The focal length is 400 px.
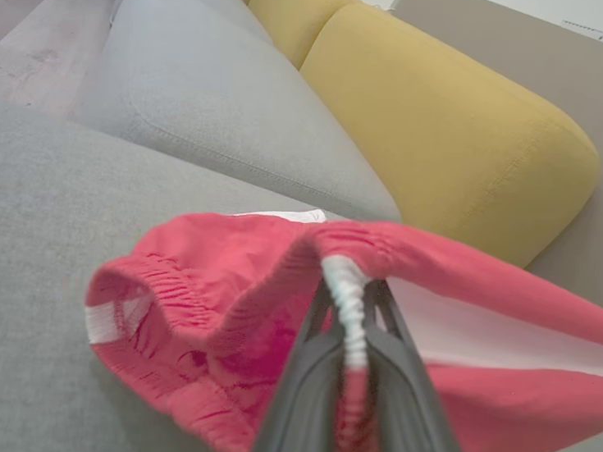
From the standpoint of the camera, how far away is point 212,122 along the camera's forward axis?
0.621 meters

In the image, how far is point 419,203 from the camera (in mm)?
844

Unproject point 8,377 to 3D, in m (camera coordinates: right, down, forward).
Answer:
(-0.123, 0.064, 0.177)

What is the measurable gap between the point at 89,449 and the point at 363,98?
1.125m

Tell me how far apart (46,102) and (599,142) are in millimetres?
1371

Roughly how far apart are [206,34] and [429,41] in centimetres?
57.9

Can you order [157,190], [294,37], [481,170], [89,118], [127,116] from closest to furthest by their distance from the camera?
[157,190], [127,116], [89,118], [481,170], [294,37]

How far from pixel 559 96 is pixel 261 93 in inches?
29.71

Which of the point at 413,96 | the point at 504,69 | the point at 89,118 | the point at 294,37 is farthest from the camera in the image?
the point at 294,37

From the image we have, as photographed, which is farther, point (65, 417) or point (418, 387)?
point (65, 417)

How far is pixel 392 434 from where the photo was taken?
6.2 centimetres

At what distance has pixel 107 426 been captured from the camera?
180 millimetres

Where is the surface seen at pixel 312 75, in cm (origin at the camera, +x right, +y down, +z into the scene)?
(4.7, -54.9, 150.4)

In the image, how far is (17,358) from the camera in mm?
185

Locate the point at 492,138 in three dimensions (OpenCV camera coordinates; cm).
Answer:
(36.7, -17.0, 74.2)

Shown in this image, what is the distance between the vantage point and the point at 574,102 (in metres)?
0.928

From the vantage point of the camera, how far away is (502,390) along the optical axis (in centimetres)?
11.9

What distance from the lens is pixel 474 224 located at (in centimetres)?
76.2

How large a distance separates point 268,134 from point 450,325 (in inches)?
23.51

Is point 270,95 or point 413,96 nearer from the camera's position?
point 270,95

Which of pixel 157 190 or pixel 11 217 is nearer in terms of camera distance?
pixel 11 217

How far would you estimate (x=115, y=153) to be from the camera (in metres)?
0.370

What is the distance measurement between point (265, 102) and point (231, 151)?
22.4cm
